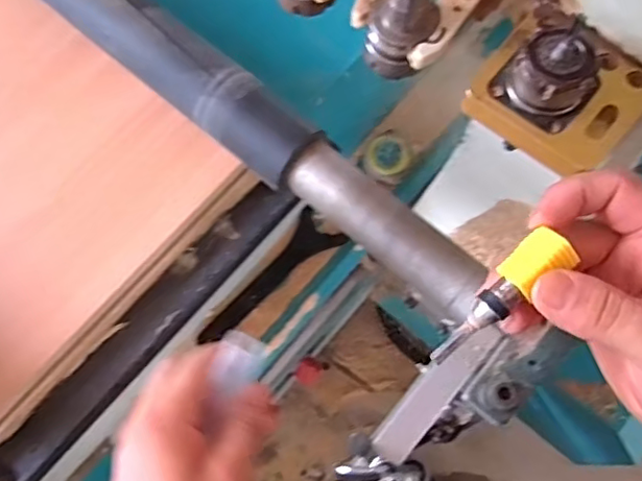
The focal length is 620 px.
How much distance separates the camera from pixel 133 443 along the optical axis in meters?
0.31

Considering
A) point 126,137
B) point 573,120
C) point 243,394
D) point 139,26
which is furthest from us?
point 126,137

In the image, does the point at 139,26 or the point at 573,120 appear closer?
the point at 573,120

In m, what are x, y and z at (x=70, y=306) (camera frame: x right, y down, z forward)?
(-0.248, 0.064, 0.590)

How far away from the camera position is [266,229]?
63.1 cm

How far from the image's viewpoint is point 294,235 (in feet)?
2.57

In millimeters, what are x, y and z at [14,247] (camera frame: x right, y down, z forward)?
(-308, 7, 596)

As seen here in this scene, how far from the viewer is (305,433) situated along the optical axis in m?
1.42

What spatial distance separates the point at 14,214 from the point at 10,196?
1.9 centimetres

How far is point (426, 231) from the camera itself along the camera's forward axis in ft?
1.70

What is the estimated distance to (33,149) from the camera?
62.4cm

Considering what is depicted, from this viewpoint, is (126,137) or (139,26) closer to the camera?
(139,26)

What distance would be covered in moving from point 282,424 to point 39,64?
3.276 feet

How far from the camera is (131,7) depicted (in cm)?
56.0

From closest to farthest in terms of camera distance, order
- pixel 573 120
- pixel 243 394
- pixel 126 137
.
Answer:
pixel 243 394 < pixel 573 120 < pixel 126 137

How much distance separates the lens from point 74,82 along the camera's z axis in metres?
0.64

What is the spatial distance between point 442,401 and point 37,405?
0.37m

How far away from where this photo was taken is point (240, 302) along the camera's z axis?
29.76 inches

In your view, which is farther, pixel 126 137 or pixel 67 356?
pixel 126 137

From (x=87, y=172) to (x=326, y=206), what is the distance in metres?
0.27

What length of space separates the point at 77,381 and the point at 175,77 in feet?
0.98

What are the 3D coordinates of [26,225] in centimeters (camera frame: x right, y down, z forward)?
(-29.9, -1.5, 60.5)

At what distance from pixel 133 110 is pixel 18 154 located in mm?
126
